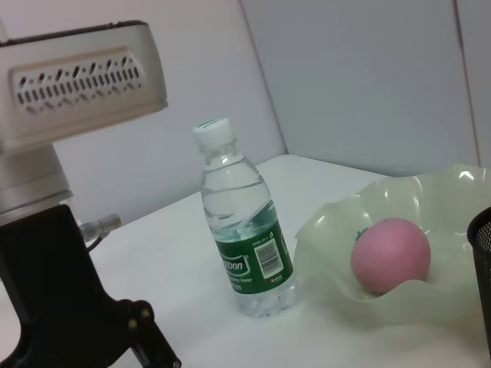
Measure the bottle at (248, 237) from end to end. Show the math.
True span: about 17.7 cm
Edges: (210, 121), (273, 312)
Span in the image = sqrt((273 - 210)^2 + (312 - 121)^2) = 201 px
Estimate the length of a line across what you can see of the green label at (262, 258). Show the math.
True span: about 5.6 cm
Edges: (226, 271), (287, 250)
Span in the image = sqrt((287 - 226)^2 + (271 - 250)^2) = 65 px
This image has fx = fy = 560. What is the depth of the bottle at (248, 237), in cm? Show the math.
Depth = focal length * true span / span in the image = 560 * 17.7 / 201 = 49.3 cm
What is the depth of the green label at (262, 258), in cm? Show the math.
Depth = focal length * true span / span in the image = 560 * 5.6 / 65 = 48.2 cm
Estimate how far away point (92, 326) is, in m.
0.312
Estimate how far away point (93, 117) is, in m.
0.265
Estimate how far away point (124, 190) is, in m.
0.858
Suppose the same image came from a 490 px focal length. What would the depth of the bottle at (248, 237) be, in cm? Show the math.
Depth = focal length * true span / span in the image = 490 * 17.7 / 201 = 43.1 cm
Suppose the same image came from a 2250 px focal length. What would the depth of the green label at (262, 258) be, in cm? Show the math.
Depth = focal length * true span / span in the image = 2250 * 5.6 / 65 = 193.8 cm
